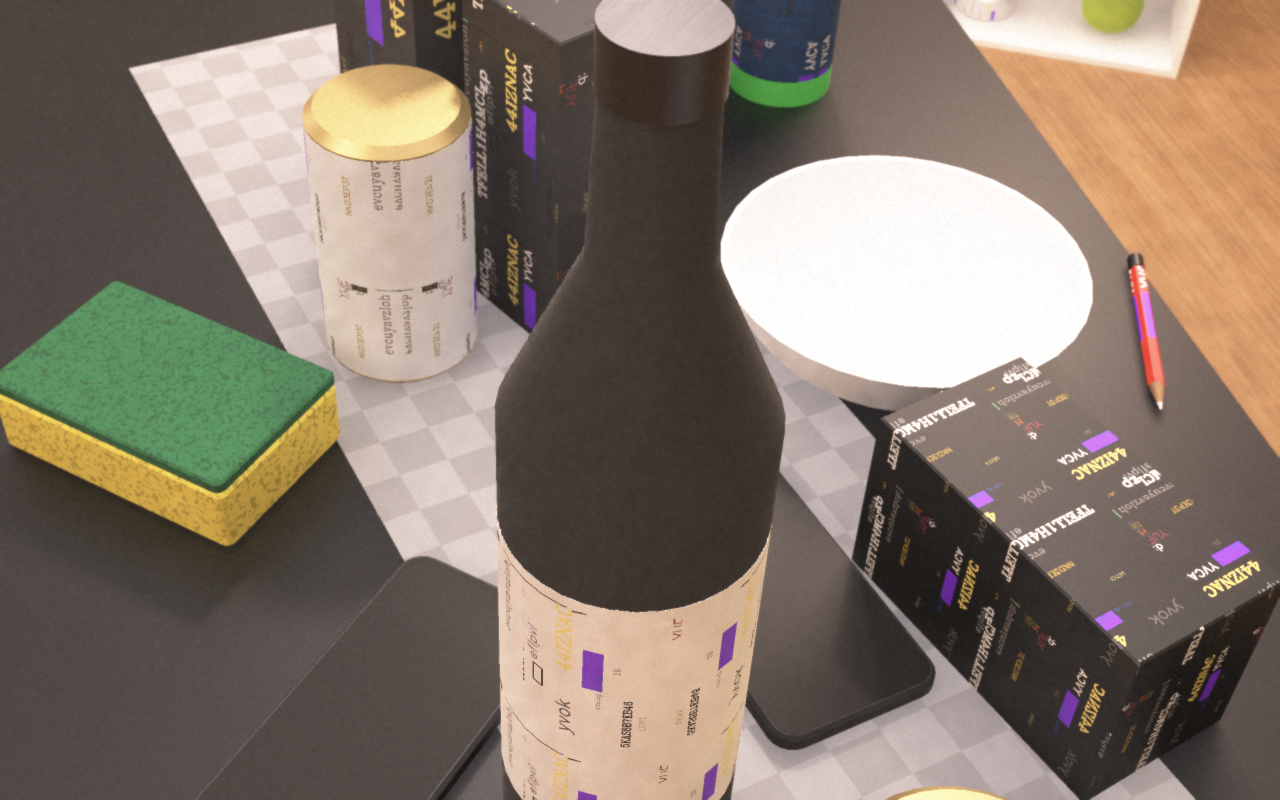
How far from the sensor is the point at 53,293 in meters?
0.737

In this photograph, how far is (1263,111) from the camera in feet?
7.022

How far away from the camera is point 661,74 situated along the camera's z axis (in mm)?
340

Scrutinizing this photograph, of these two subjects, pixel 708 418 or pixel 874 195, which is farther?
pixel 874 195

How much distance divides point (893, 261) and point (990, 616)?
0.239 m

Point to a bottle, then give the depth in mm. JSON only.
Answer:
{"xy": [637, 451], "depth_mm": 393}

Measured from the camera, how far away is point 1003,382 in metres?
0.604

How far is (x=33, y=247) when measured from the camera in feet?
2.494

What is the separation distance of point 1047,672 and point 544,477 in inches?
9.16

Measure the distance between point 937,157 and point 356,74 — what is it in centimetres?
33.0

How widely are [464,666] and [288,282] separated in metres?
0.244

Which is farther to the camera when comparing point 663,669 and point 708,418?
point 663,669

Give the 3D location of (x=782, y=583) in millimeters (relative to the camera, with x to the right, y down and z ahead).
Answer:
(54, 70, 619)

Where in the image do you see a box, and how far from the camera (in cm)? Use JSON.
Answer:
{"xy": [1059, 573], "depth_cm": 53.7}

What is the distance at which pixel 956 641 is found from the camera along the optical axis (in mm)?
596

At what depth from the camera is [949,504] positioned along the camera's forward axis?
569mm

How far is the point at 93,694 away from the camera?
22.77 inches

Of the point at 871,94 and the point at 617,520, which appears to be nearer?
the point at 617,520

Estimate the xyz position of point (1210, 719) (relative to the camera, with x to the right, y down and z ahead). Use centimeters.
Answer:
(20.4, 11.4, 58.4)
